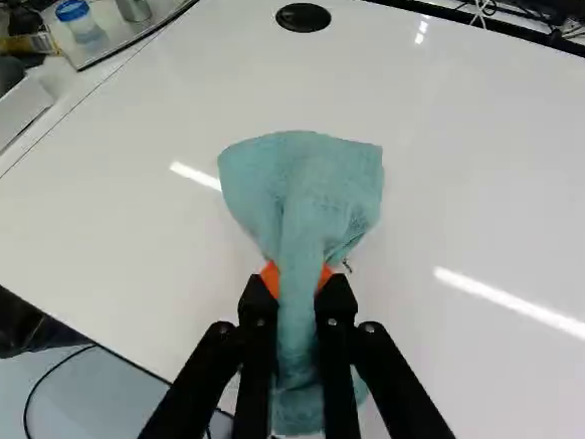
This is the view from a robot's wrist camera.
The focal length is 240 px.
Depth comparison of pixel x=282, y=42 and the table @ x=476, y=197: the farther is pixel x=282, y=42.
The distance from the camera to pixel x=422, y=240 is 0.22 meters.
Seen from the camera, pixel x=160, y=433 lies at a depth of 0.08 meters.
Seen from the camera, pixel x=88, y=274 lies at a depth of 0.21 meters.
